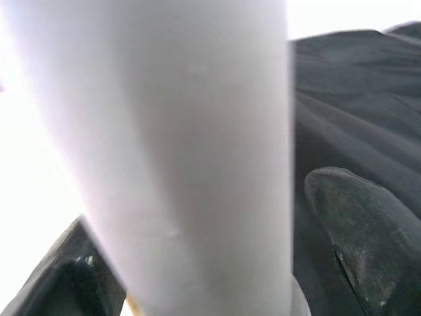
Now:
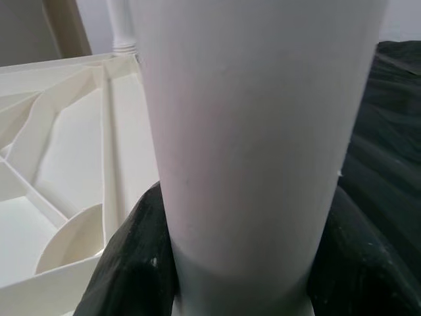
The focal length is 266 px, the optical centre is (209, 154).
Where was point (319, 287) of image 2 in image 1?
on the gripper
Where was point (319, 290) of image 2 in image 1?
on the gripper
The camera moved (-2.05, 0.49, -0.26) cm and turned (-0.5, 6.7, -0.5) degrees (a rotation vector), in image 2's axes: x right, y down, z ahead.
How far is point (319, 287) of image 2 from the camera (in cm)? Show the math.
In image 1: it moves with the camera, so can't triangulate
Estimated depth: about 6.2 cm
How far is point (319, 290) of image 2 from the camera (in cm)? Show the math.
In image 1: it moves with the camera, so can't triangulate
Estimated depth: about 6.2 cm
